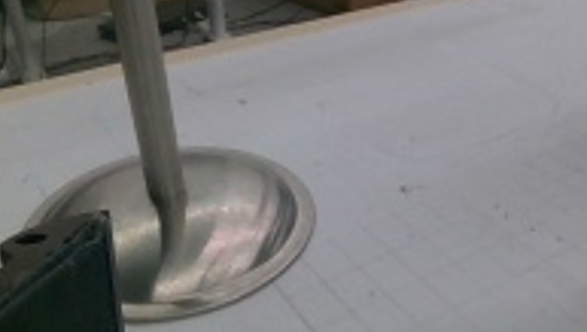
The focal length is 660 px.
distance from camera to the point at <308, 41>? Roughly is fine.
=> 23 inches
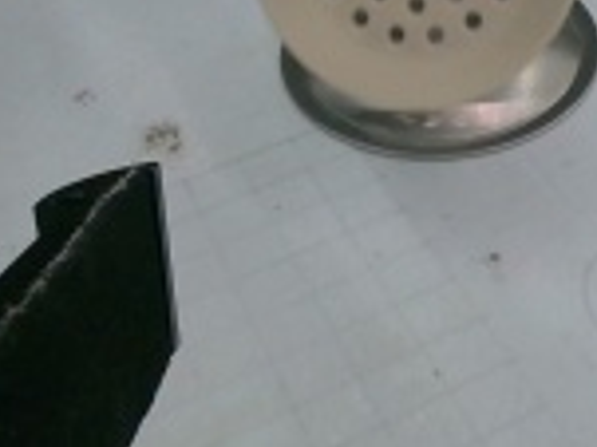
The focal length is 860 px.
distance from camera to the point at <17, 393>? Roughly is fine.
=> 3 inches
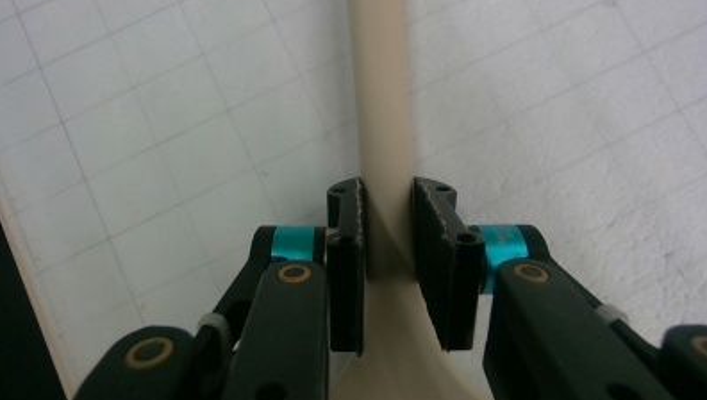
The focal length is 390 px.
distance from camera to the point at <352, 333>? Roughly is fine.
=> 3 inches
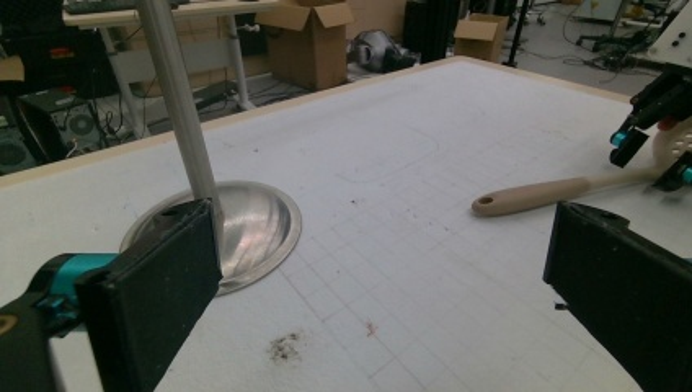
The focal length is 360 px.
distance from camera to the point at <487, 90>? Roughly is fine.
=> 23 inches
